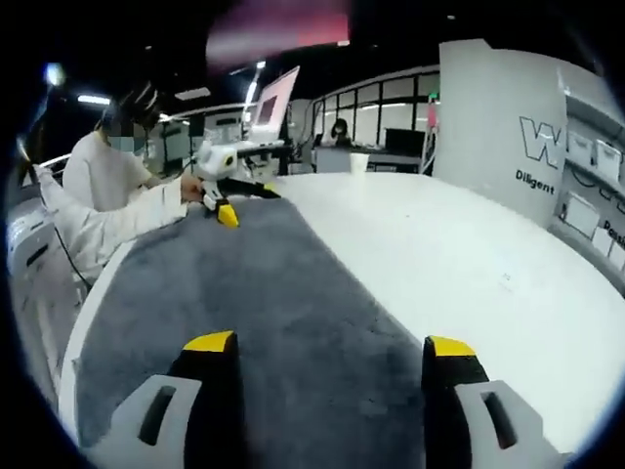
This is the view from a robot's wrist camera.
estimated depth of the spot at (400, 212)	0.4 metres.
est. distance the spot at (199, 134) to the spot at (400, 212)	3.9 metres.
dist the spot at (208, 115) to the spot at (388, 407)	6.9 metres.
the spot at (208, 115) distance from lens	4.6 metres.
